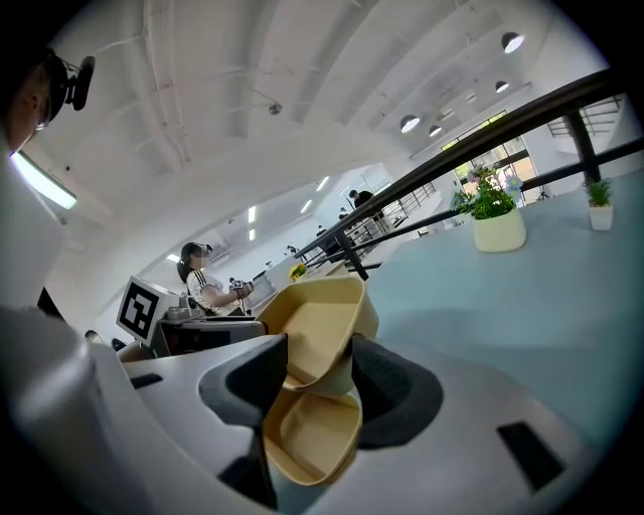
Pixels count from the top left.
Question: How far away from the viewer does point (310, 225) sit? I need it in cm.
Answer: Close to 577.7 cm.

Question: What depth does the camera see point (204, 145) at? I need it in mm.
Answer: The camera is 1833 mm from point (204, 145).

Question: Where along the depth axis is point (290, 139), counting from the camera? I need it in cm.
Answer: Close to 272.9 cm.

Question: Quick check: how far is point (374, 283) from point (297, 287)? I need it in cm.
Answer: It comes to 37.0 cm.

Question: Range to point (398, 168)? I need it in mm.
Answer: Its depth is about 4474 mm.

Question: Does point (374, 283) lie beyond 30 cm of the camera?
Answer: yep

